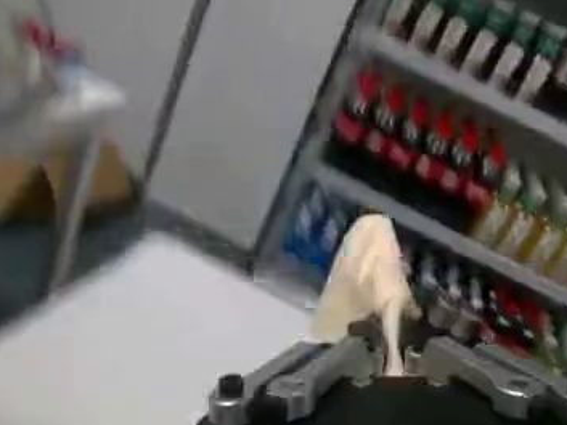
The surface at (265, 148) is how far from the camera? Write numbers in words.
two hundred four centimetres

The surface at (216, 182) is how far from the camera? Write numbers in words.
two hundred fourteen centimetres

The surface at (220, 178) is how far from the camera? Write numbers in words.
two hundred thirteen centimetres

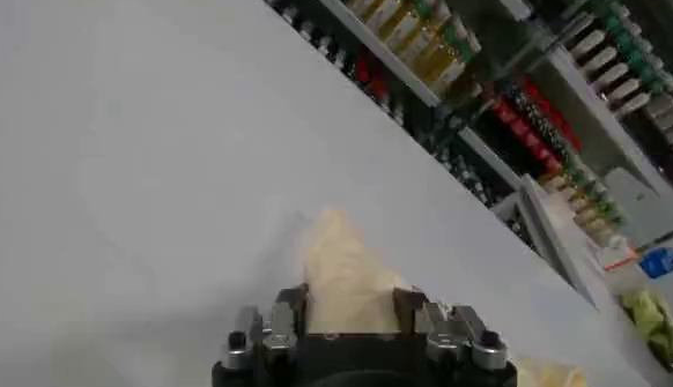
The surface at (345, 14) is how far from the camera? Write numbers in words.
one hundred fifteen centimetres

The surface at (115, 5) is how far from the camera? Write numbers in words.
twenty-seven centimetres

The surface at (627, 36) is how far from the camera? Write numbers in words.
one hundred twenty-one centimetres

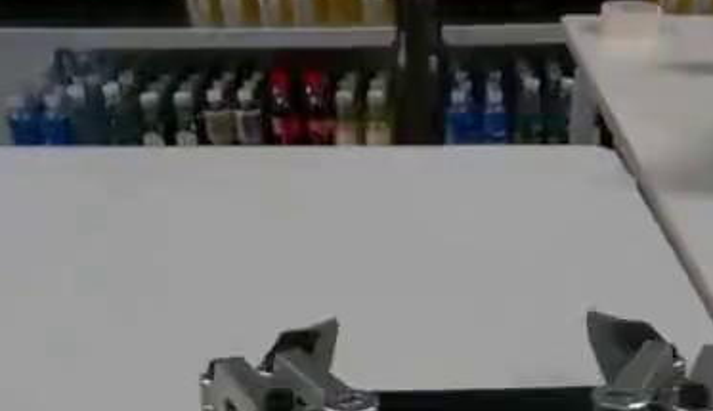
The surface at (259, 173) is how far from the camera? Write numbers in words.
sixty-one centimetres

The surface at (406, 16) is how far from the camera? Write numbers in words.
one hundred twenty-one centimetres

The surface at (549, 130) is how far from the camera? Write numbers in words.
one hundred thirty-eight centimetres

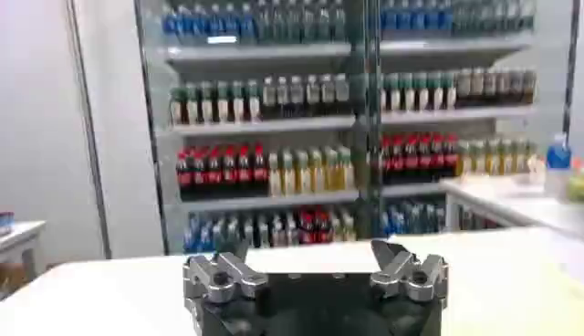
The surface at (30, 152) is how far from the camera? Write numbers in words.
one hundred ninety-three centimetres

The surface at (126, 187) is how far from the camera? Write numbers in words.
one hundred ninety-nine centimetres

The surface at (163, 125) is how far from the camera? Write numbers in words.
one hundred thirty-seven centimetres

